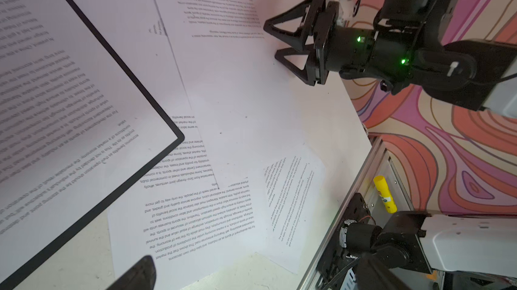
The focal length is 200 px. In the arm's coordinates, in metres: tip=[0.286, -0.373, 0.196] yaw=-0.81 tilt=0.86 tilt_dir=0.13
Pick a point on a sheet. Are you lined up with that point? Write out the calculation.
Sheet: at (63, 128)
Spot straight below the gripper: (164, 224)
Error right in the picture ≈ -0.101 m
Error up in the picture ≈ 0.093 m
Picture right, in the arm's axes = (cos(yaw), sin(yaw)) = (cos(-0.81), sin(-0.81)) = (0.689, -0.724)
Picture up, in the arm's axes = (-sin(yaw), cos(yaw)) = (0.724, 0.689)
Move = error right × picture right + error up × picture up = -0.101 × (0.689, -0.724) + 0.093 × (0.724, 0.689) = (-0.002, 0.137) m
Goal = tip + move = (0.286, -0.373) + (-0.002, 0.137) = (0.284, -0.236) m
Distance to move = √((-0.002)² + 0.137²) = 0.137 m
Lined up (within 0.02 m)? 0.137 ≥ 0.02, so no
